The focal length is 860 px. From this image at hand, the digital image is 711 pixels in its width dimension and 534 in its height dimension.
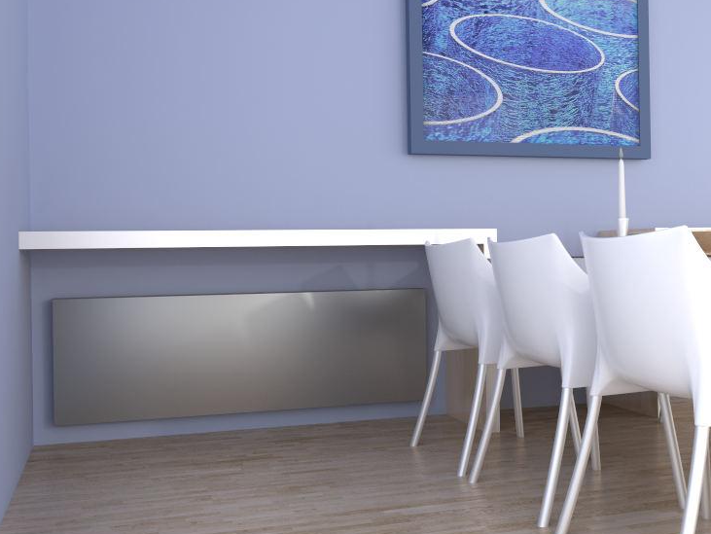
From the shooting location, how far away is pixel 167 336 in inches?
141

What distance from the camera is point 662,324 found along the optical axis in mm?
1883

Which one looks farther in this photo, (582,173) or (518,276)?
(582,173)

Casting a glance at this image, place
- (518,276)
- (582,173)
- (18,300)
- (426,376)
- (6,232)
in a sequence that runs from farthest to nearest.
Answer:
(582,173) > (426,376) > (18,300) > (6,232) > (518,276)

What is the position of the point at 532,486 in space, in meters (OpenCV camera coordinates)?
(0.56, 0.69, 2.71)

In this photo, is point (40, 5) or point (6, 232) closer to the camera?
point (6, 232)

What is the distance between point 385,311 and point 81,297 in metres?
1.28

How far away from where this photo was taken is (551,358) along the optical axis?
2472 millimetres

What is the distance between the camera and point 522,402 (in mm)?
4089

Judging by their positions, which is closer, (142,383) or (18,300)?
(18,300)

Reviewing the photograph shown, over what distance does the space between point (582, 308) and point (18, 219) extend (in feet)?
6.42

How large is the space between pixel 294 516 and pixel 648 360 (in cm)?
111

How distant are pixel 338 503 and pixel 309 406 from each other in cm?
115

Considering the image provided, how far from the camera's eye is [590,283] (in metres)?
2.14

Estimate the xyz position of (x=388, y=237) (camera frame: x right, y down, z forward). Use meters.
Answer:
(0.13, -0.12, 3.42)

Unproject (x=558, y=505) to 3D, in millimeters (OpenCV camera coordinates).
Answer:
(594, 696, 2508)

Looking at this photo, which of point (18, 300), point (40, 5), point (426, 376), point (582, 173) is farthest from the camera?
point (582, 173)

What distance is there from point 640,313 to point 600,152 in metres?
2.34

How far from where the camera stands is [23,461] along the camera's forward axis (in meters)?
3.13

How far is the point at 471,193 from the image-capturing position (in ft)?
13.2

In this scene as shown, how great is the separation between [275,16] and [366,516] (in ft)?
7.38

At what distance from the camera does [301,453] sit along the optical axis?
3252 millimetres

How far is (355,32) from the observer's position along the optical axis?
3853 mm
